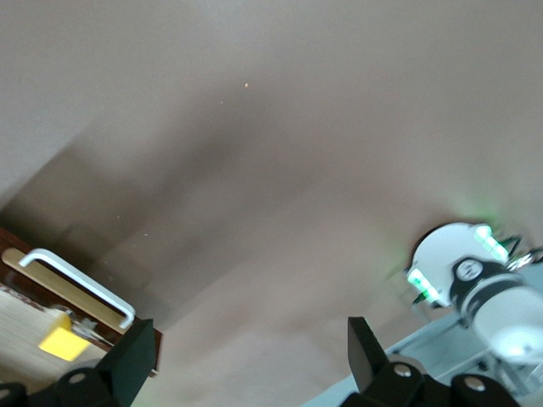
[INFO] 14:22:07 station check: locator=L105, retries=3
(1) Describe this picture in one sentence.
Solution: A view from a gripper camera shows a plain greyish-beige surface, with a brown drawer-like object with a white handle and a yellow block at the lower left, and white robot parts with glowing green lights at the right.
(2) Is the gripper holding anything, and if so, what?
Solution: No, nothing is held between the gripper's fingers.
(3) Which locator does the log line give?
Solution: Locator L105
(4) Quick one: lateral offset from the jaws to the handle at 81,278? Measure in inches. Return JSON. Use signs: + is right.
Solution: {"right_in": -9.6}
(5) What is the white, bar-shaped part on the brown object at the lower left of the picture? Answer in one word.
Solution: Handle
